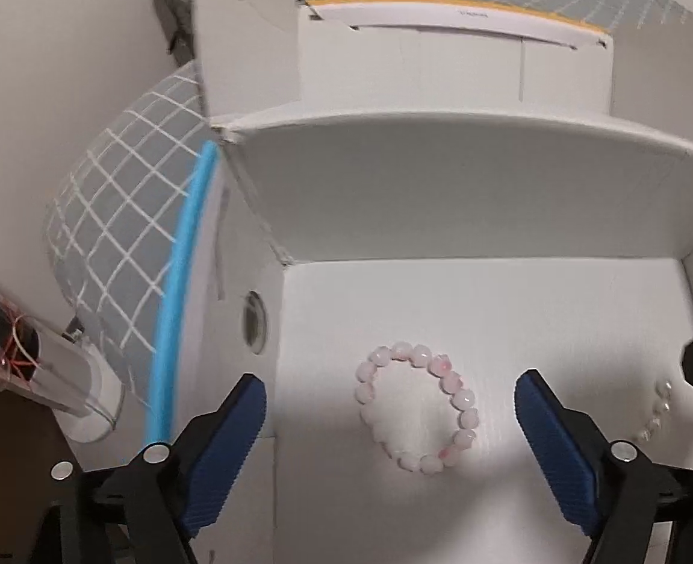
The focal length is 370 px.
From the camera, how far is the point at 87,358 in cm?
79.5

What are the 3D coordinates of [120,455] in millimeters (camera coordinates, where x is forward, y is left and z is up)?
(729, 581, -426)

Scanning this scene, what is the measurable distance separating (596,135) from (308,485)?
23.9cm

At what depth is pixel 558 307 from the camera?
218 millimetres

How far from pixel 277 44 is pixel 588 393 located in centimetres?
32.8

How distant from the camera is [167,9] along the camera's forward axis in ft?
1.811

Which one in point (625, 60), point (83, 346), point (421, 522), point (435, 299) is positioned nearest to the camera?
point (421, 522)

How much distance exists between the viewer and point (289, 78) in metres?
0.284

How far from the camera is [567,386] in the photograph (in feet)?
0.640

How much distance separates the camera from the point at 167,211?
28.8cm

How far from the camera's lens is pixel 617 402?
185mm

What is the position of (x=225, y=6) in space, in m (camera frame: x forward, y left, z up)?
(0.143, 0.066, 0.139)

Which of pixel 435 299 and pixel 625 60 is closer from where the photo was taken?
pixel 435 299

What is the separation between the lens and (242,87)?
17.0 centimetres

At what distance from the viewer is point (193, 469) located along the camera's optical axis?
6.9 centimetres

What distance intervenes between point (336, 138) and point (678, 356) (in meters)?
0.276

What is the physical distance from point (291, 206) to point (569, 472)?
17.3 cm

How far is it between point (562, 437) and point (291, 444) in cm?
16.6

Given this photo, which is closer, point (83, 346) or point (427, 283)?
point (427, 283)

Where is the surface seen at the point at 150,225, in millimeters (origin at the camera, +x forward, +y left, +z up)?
(284, 170, 48)

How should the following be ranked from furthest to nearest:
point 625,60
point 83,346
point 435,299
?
point 83,346, point 625,60, point 435,299

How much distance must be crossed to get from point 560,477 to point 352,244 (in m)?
0.181

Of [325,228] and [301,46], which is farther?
[301,46]
